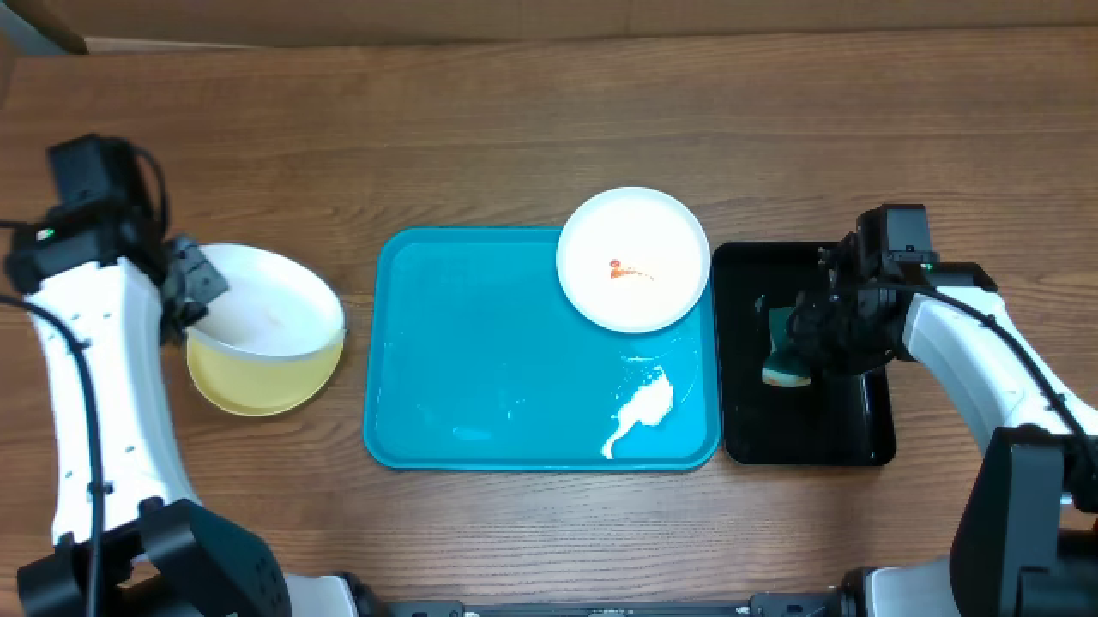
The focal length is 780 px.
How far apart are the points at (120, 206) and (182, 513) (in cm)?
22.7
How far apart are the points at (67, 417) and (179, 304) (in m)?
0.22
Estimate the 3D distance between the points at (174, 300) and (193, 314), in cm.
4.6
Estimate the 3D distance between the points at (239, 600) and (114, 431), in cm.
11.7
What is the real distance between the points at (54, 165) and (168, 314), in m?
0.14
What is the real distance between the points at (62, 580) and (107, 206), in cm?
23.9
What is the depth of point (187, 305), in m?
0.67
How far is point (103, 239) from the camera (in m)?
0.50
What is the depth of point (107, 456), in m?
0.43
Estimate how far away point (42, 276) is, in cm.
48.7
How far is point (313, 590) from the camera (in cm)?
62.5
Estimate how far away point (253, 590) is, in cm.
44.2
